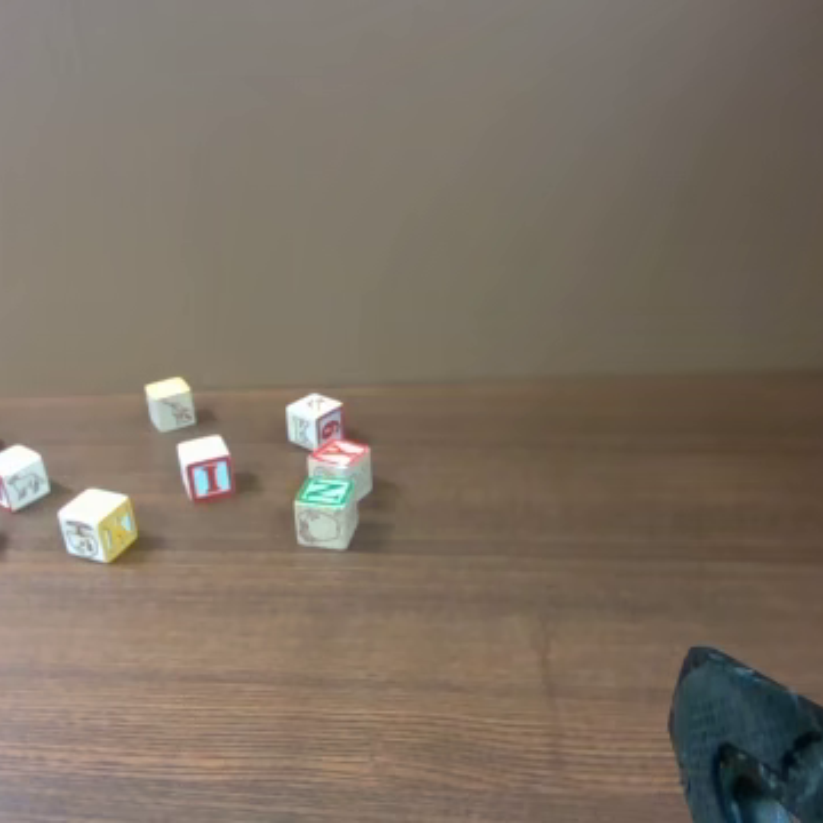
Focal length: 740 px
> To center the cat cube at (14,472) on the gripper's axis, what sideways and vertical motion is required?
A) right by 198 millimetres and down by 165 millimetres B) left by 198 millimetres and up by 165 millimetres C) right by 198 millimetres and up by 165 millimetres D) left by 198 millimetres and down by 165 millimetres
D
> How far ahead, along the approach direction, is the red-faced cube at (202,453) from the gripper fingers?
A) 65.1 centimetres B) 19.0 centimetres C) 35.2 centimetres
C
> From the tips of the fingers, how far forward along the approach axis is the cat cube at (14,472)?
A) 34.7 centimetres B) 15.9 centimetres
A
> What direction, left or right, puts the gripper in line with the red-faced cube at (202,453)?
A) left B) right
A
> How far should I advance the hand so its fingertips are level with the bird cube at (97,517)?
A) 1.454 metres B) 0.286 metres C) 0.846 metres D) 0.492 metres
B
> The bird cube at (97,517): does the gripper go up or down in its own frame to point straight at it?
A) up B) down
B
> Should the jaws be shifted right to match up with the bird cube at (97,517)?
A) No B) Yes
A
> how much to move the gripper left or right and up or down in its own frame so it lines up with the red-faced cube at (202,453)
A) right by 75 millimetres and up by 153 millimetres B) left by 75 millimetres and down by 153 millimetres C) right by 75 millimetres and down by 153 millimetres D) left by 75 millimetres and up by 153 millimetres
B
